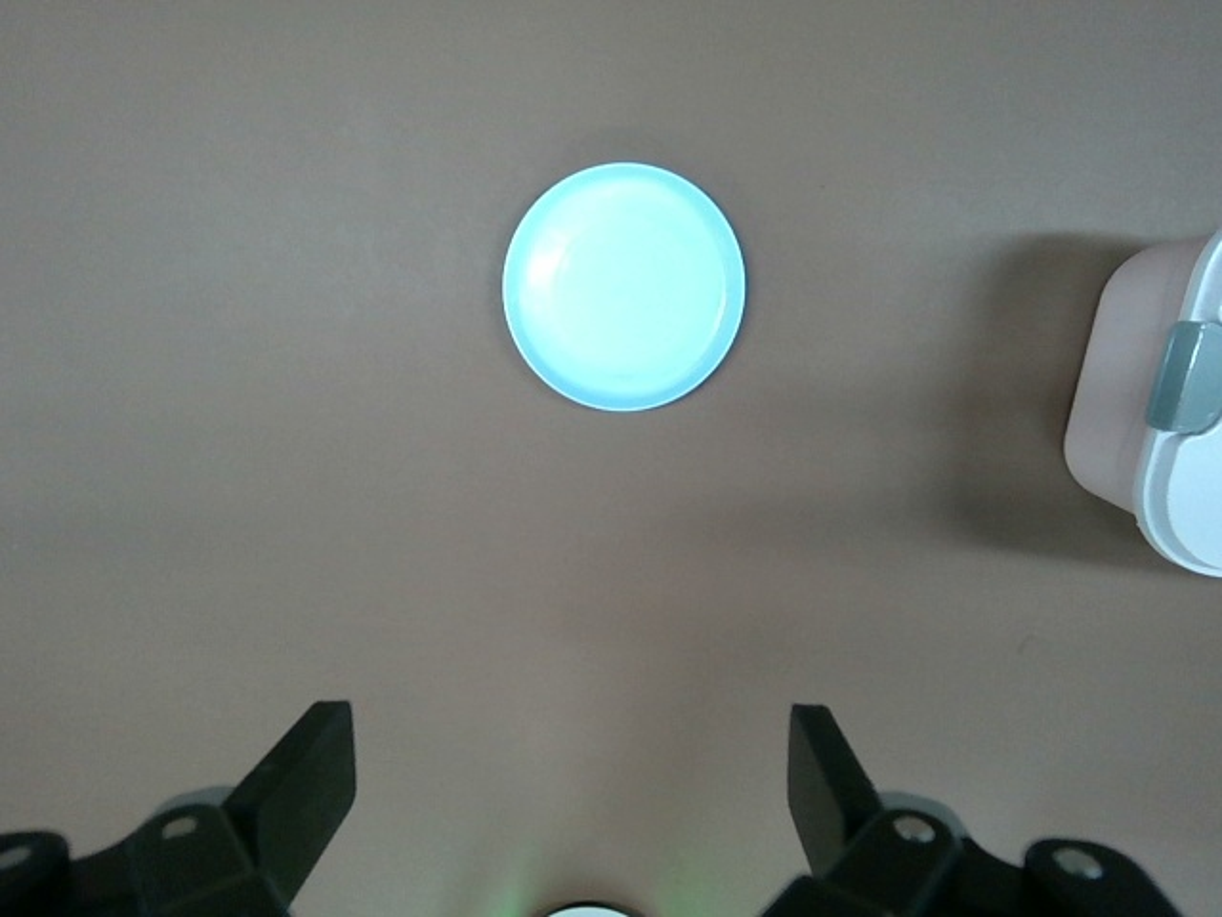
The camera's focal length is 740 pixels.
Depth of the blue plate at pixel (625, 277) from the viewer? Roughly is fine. Roughly 58 centimeters
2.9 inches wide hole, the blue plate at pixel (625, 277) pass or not No
